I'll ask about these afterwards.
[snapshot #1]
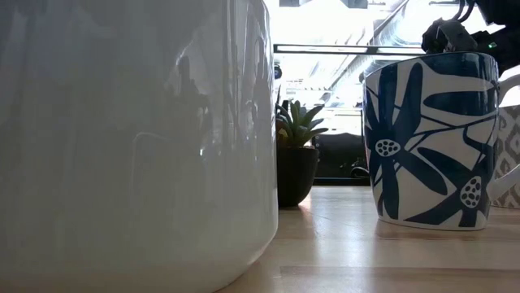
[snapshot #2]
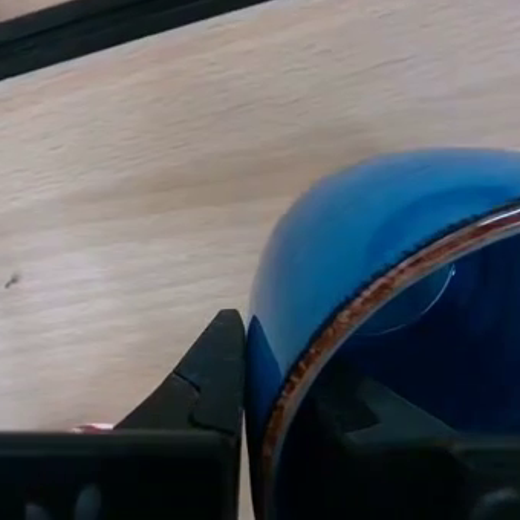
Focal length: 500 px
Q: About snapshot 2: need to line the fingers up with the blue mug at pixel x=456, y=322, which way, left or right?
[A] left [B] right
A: [B] right
